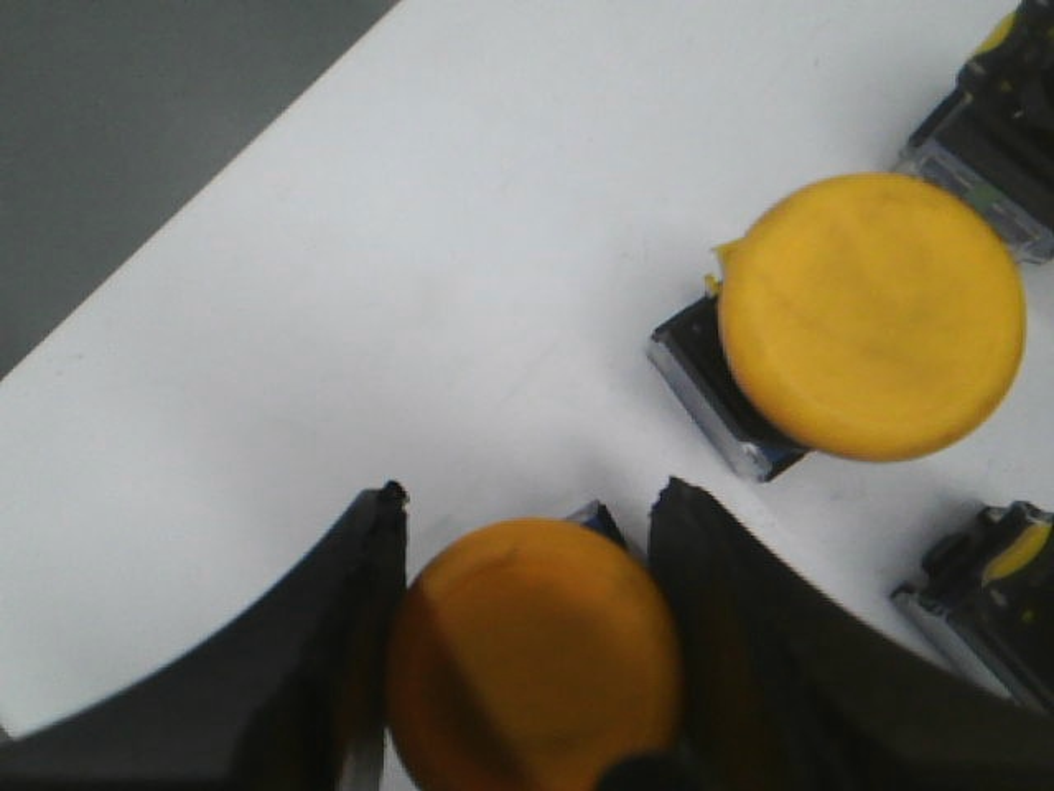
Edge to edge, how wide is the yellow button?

3.8 centimetres

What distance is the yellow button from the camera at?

10.2 centimetres

